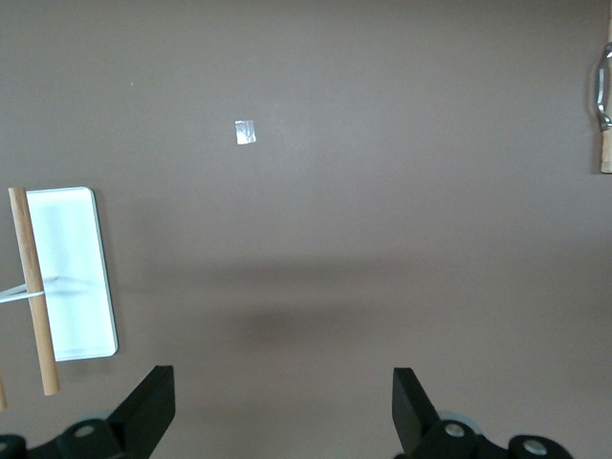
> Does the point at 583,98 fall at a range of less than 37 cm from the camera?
No
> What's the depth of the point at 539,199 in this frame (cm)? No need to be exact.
~54 cm
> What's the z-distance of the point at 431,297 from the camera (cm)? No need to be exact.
~55 cm
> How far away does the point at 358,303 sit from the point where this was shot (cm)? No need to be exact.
~54 cm
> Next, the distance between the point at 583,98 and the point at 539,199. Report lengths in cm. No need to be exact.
~15 cm
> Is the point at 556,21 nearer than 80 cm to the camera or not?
Yes
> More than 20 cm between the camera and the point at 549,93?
Yes
